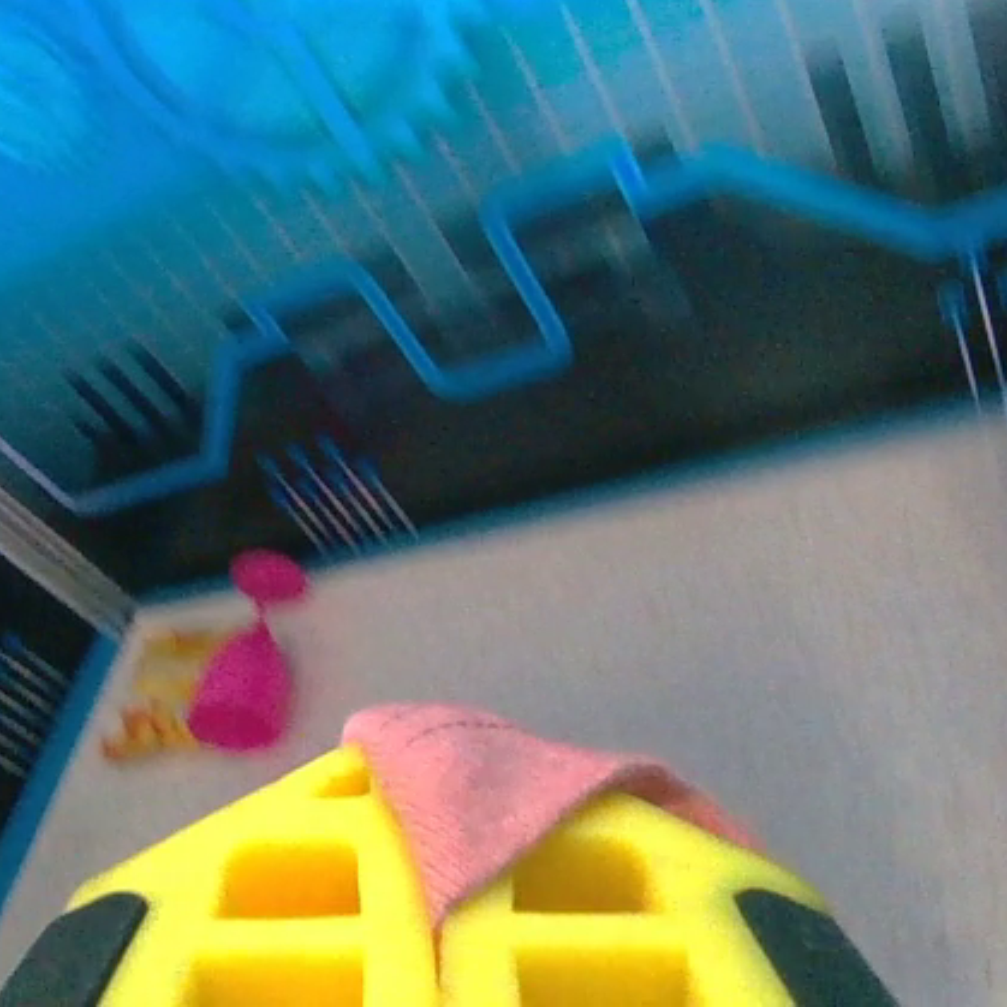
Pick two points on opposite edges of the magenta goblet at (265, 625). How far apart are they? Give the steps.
Actual size ~ 18.7 cm
Edges: (229, 750), (286, 557)
Size in pixels = sqrt((286 - 229)**2 + (750 - 557)**2) = 201 px
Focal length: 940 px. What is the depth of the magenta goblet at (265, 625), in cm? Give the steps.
Depth = focal length * actual size / size in pixels = 940 * 18.7 / 201 = 87.5 cm
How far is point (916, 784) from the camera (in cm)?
53.4
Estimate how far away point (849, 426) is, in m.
0.734
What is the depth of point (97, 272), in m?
0.778
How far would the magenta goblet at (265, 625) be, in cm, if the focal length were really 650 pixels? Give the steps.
Depth = focal length * actual size / size in pixels = 650 * 18.7 / 201 = 60.5 cm
